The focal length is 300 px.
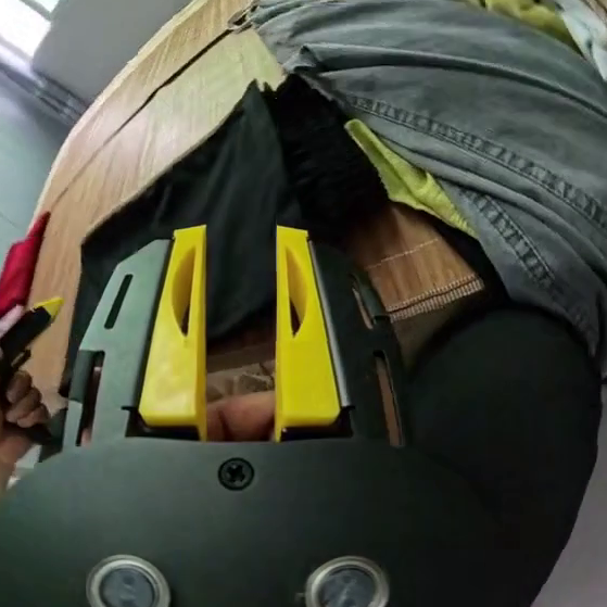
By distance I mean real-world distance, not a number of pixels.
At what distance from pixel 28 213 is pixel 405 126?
8.028 feet

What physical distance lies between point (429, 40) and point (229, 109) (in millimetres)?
350

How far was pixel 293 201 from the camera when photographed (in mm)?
213

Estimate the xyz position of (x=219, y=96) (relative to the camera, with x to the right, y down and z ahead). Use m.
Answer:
(-0.140, -0.369, 0.441)

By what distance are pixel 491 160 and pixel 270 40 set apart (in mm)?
371

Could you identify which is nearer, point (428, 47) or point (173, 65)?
point (428, 47)

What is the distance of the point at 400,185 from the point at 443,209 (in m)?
0.044

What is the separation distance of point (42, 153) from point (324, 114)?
2.699m

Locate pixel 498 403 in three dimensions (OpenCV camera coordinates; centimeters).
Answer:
(12.3, 6.6, 16.9)

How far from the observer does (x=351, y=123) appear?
0.244m

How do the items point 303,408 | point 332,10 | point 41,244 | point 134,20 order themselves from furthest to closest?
1. point 134,20
2. point 41,244
3. point 332,10
4. point 303,408

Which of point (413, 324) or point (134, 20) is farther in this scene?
point (134, 20)

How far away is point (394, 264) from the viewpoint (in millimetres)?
221

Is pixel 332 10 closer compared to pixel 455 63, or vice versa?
pixel 455 63

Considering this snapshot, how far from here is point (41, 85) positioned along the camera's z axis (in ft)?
4.435

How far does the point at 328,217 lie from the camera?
0.729 feet

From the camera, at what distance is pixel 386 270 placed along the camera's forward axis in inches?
8.77

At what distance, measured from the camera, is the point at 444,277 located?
19.9cm

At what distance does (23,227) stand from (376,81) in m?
2.369

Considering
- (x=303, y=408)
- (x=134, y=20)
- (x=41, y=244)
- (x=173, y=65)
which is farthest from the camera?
(x=134, y=20)

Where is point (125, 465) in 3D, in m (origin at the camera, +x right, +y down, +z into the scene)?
(-0.031, 0.032, 0.046)

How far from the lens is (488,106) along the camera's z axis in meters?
0.154

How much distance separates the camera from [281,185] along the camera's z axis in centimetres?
21.8
